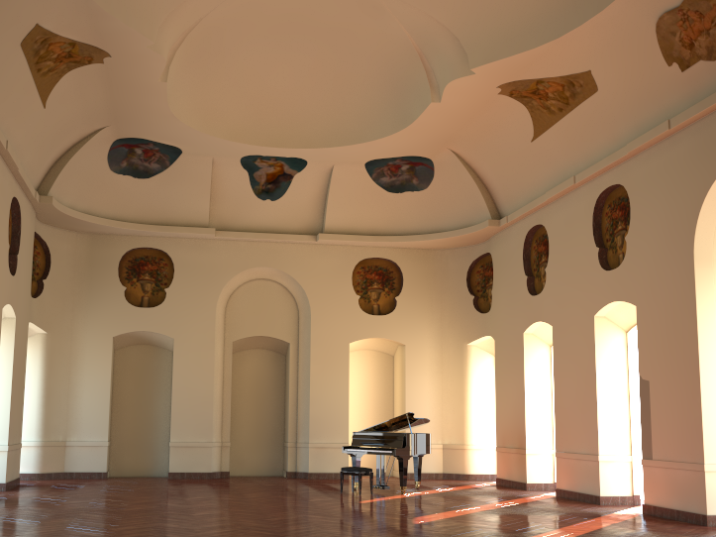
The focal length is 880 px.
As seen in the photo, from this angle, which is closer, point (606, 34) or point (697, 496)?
point (697, 496)

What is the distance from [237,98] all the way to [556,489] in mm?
9520

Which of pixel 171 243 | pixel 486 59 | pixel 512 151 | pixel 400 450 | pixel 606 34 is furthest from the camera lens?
pixel 171 243

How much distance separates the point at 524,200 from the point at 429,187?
2650 mm

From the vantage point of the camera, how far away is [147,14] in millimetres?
12771

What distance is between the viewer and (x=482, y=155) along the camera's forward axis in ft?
58.1

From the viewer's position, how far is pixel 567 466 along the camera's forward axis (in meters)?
15.3

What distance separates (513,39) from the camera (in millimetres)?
13521

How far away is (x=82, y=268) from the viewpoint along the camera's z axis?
19.0 meters

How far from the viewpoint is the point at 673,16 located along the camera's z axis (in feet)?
37.7

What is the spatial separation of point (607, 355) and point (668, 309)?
2252mm

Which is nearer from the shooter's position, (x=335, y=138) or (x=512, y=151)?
(x=512, y=151)

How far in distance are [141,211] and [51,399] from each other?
14.5 feet

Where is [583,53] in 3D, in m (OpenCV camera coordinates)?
(3.32, -3.16, 13.18)

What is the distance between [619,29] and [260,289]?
10452 millimetres

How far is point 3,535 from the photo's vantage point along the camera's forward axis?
9326mm

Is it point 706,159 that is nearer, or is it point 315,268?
point 706,159

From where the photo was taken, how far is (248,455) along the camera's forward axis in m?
20.1

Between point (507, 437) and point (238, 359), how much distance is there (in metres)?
6.47

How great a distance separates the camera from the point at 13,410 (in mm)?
15472

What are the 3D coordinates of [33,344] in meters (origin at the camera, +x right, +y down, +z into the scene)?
(-6.80, 1.59, 18.09)

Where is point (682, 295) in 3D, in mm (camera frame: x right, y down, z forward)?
(4418, 375, 12162)

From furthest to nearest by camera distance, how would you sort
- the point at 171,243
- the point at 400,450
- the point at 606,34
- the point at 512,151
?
1. the point at 171,243
2. the point at 512,151
3. the point at 400,450
4. the point at 606,34
